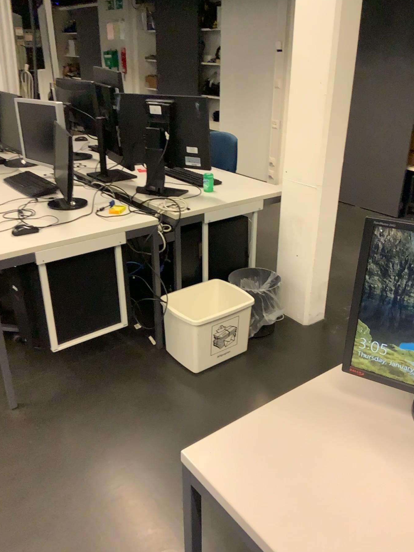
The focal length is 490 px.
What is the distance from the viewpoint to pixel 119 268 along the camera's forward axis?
7.69ft

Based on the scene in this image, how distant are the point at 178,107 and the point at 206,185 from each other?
0.48 meters

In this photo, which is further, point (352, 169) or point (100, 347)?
point (352, 169)

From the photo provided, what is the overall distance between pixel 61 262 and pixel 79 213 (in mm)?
304

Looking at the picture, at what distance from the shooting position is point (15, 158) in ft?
11.0

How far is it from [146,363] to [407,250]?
1.79 metres

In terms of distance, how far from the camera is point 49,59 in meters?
4.54

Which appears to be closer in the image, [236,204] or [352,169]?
[236,204]

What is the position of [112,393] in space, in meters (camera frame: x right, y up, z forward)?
(-0.44, -0.55, 2.29)

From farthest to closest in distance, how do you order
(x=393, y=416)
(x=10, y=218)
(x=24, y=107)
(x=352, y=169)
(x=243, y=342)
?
(x=352, y=169)
(x=24, y=107)
(x=243, y=342)
(x=10, y=218)
(x=393, y=416)

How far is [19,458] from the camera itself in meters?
1.93

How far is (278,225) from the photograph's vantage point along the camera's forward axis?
2.82 meters

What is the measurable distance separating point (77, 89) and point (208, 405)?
7.55 ft

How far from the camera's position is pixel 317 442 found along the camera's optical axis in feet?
3.35

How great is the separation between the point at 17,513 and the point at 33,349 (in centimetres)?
90

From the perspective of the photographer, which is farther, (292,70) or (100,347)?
(100,347)

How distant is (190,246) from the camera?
2.60m

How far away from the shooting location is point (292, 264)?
2814 mm

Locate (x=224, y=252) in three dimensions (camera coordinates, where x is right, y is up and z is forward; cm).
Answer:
(10, 13, 279)

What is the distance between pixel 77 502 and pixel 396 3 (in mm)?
4373

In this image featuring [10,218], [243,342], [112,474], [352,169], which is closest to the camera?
[112,474]

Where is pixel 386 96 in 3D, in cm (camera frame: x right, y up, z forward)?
(161, 161, 438)

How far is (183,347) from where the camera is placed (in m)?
2.41
